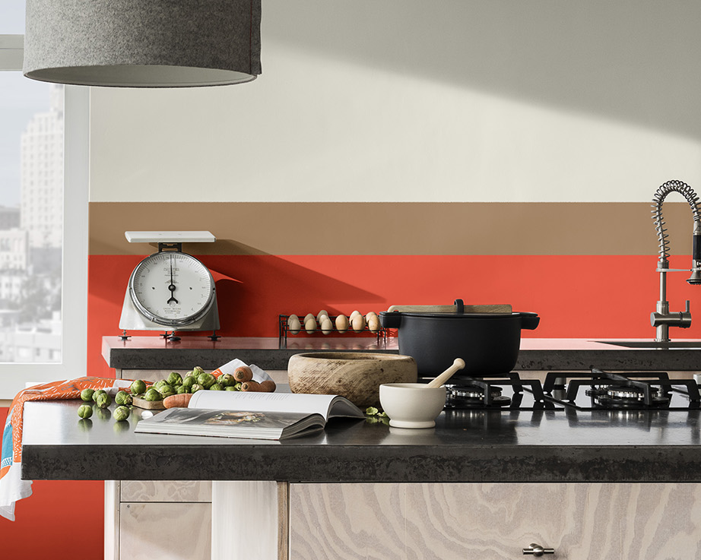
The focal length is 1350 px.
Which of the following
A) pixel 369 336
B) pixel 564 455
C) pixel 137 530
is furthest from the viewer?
pixel 369 336

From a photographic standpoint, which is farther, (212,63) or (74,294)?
(74,294)

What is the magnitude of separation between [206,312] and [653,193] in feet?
5.37

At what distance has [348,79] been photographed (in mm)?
4652

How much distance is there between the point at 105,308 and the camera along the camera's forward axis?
4.58 metres

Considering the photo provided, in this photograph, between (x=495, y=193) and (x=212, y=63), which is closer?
(x=212, y=63)

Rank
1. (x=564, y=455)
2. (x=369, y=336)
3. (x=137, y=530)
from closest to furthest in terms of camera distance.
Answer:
(x=564, y=455)
(x=137, y=530)
(x=369, y=336)

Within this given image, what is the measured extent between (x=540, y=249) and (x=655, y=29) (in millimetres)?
862

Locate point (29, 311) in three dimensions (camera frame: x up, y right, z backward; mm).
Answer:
(-116, -1142, -4713)

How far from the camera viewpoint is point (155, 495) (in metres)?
3.67

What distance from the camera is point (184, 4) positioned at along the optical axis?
2.23 m

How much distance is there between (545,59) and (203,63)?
268 centimetres

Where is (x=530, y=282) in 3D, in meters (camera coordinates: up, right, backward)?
(0.00, 0.61, -4.77)

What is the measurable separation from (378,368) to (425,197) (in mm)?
2260

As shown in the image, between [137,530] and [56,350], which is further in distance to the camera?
[56,350]

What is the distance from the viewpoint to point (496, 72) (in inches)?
186

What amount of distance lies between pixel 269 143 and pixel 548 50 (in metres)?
1.02

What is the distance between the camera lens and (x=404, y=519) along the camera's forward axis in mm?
2250

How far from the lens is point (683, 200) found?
485 cm

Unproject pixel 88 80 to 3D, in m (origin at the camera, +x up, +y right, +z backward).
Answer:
(0.40, -0.52, -2.65)

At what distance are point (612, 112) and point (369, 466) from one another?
2866mm

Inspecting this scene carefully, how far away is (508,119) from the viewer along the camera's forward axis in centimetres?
473

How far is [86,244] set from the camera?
4691 millimetres
